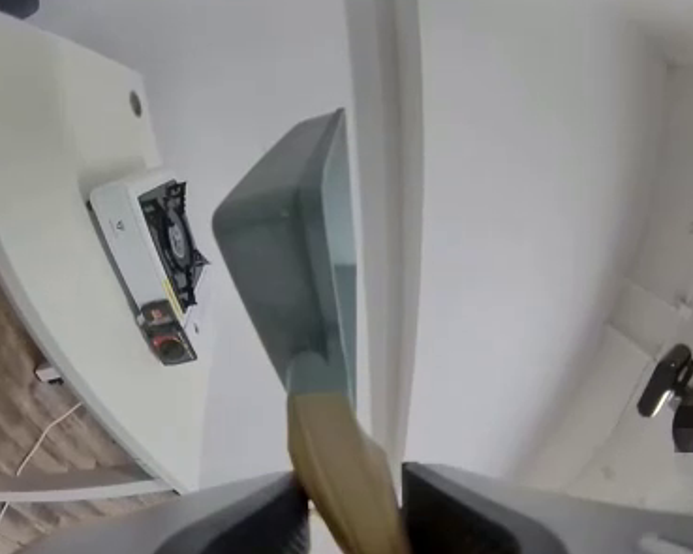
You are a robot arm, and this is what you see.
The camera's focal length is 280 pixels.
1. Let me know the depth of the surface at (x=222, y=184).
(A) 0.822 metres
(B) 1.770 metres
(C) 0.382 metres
(A) 0.822 metres
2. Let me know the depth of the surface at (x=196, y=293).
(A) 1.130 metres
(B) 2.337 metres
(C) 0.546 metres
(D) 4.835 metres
(C) 0.546 metres
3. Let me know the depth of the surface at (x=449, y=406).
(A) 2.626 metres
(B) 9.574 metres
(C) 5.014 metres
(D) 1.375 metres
(D) 1.375 metres
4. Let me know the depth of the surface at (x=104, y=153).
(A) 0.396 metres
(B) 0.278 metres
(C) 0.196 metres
(A) 0.396 metres
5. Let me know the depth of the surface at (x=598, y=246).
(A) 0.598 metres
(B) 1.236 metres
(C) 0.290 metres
(B) 1.236 metres
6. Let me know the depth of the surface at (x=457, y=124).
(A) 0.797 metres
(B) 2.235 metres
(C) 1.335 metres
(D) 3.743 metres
(A) 0.797 metres
